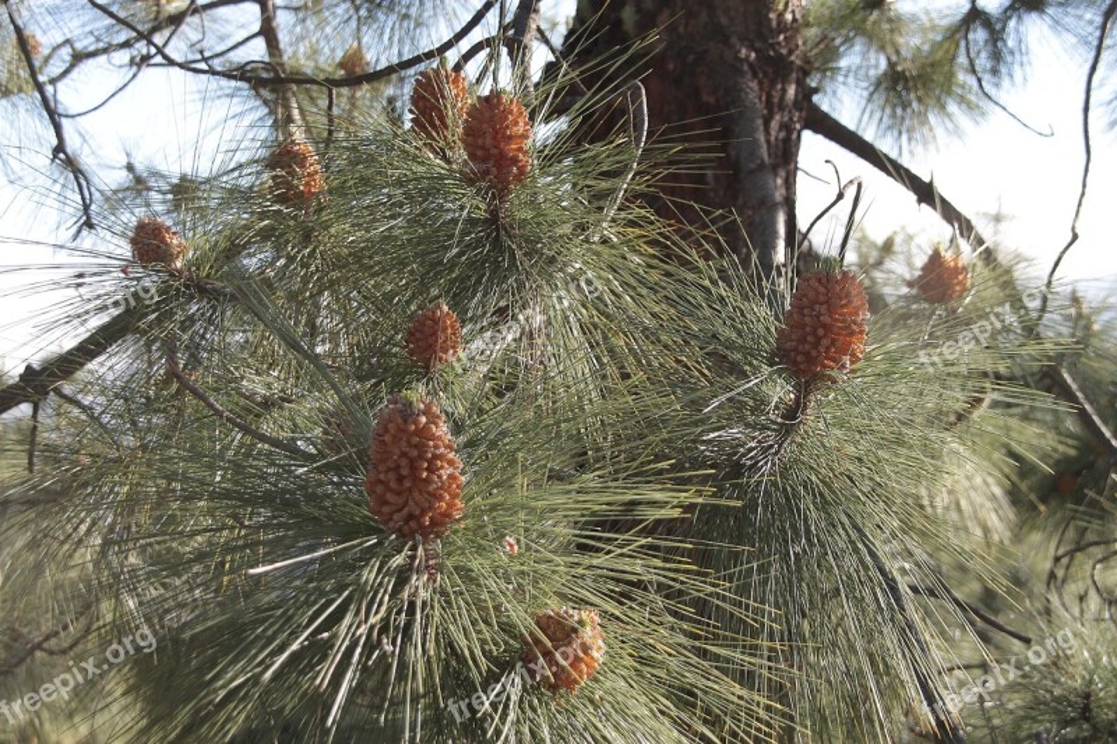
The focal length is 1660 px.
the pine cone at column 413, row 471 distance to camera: 0.98 m
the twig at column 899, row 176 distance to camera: 1.69 m
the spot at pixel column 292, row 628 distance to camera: 0.97 m
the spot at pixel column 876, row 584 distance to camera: 1.17 m
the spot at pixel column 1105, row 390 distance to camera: 1.95 m
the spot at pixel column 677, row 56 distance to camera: 1.62 m
